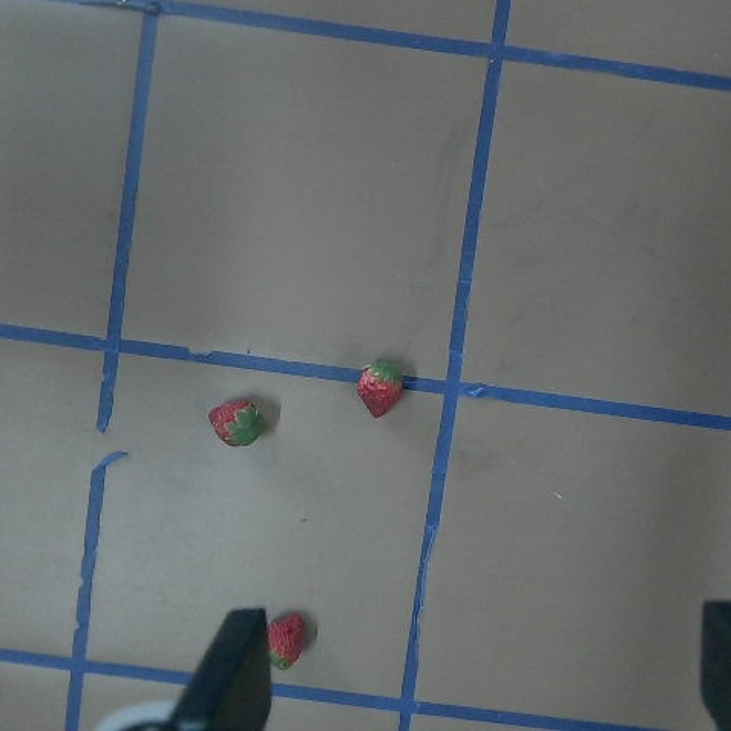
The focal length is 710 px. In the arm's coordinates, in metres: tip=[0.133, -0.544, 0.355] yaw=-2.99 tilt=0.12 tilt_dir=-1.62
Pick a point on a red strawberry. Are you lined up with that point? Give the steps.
Red strawberry: pixel (382, 382)
Spot straight below the gripper: (437, 453)
Gap right in the picture ≈ -0.038 m
Gap up in the picture ≈ 0.052 m
Picture right, in the arm's axes = (cos(yaw), sin(yaw)) = (cos(-2.99), sin(-2.99)) = (-0.989, -0.151)
Picture up, in the arm's axes = (-sin(yaw), cos(yaw)) = (0.151, -0.989)
Move = gap right × picture right + gap up × picture up = -0.038 × (-0.989, -0.151) + 0.052 × (0.151, -0.989) = (0.045, -0.046) m
Goal = tip + move = (0.133, -0.544) + (0.045, -0.046) = (0.178, -0.590) m
Distance to move = √(0.045² + (-0.046)²) = 0.064 m
Lined up (within 0.02 m)? 0.064 ≥ 0.02, so no
